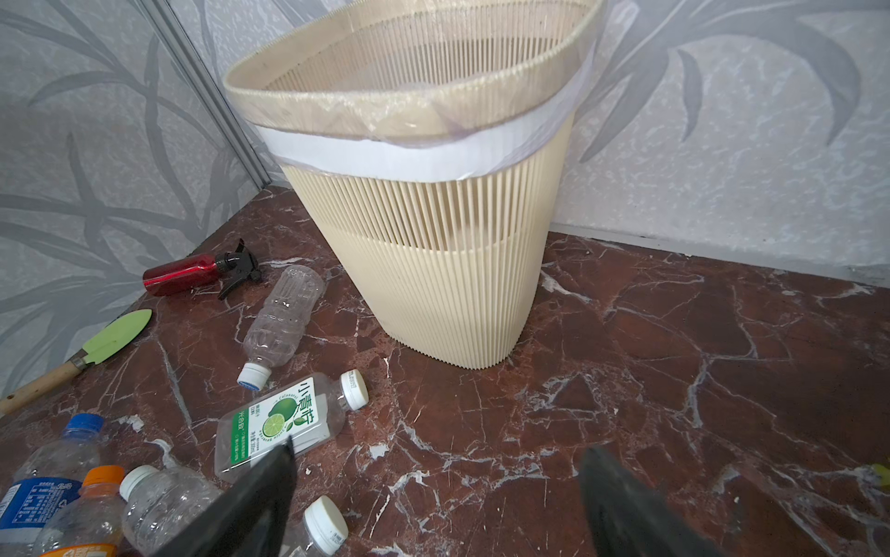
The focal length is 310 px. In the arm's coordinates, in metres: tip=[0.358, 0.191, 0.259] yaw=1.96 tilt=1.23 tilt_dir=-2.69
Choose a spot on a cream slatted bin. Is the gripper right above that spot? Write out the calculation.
Cream slatted bin: pixel (433, 269)
Going straight down, the gripper lands at: (479, 548)
Gap right in the image ≈ -0.008 m
Gap up in the image ≈ 0.143 m
Image right, in the arm's axes = (cos(yaw), sin(yaw)) = (cos(1.96), sin(1.96)) = (-0.379, 0.925)
Image up, in the arm's axes = (-sin(yaw), cos(yaw)) = (-0.925, -0.379)
Move = gap right × image right + gap up × image up = -0.008 × (-0.379, 0.925) + 0.143 × (-0.925, -0.379) = (-0.129, -0.062) m
Goal = tip + move = (0.358, 0.191) + (-0.129, -0.062) = (0.229, 0.129) m
Distance to move = √((-0.129)² + (-0.062)²) = 0.143 m
Lined up (within 0.02 m)? 0.143 ≥ 0.02, so no
